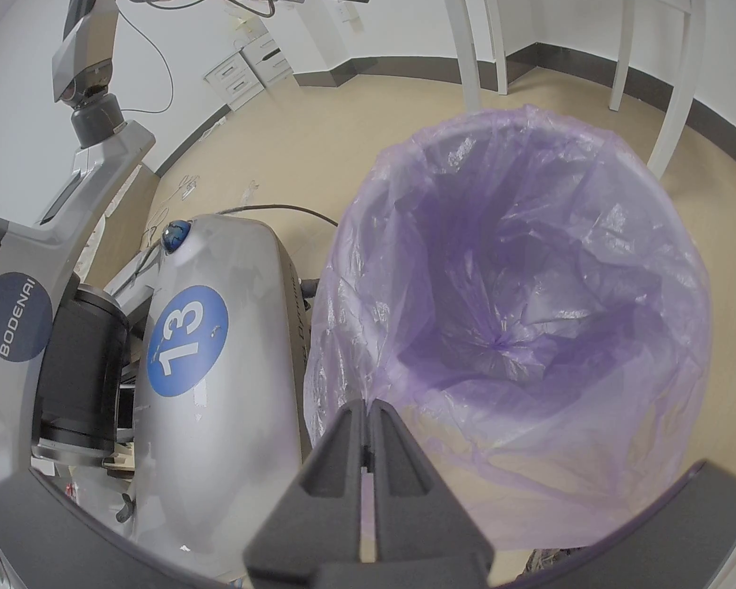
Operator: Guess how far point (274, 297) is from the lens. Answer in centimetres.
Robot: 20.0 centimetres
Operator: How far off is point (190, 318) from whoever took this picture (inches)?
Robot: 6.8 inches
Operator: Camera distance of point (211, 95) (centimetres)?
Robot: 158.3 centimetres
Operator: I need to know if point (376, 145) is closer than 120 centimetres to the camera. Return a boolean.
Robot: true
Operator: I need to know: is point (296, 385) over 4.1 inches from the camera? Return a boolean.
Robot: true
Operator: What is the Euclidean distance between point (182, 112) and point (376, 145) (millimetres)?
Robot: 2356 millimetres
